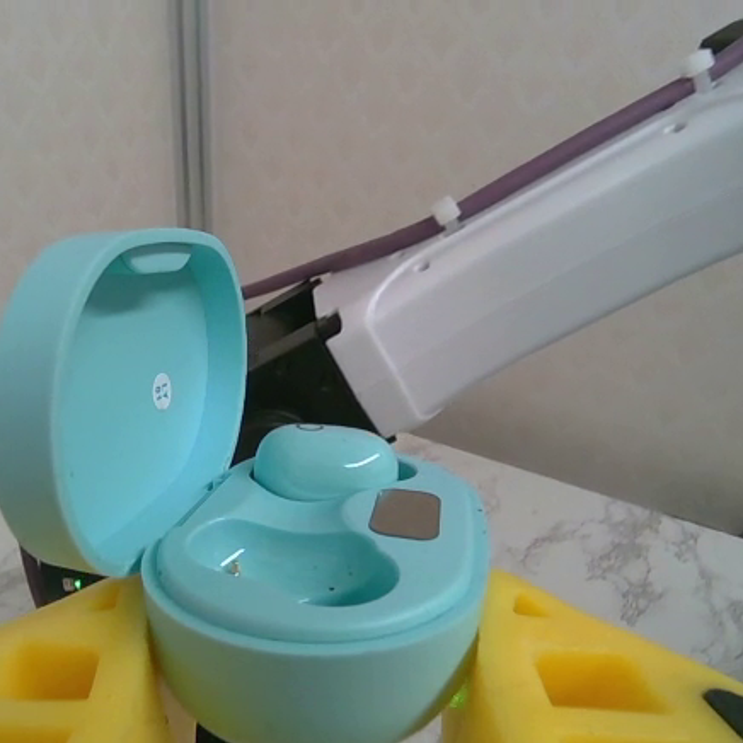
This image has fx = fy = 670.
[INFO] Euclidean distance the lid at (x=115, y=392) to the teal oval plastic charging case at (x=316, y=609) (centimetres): 4.2
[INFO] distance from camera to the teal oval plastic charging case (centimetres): 6.5
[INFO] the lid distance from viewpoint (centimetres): 9.0
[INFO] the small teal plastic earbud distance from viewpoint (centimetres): 9.5
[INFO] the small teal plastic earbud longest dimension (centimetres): 2.1
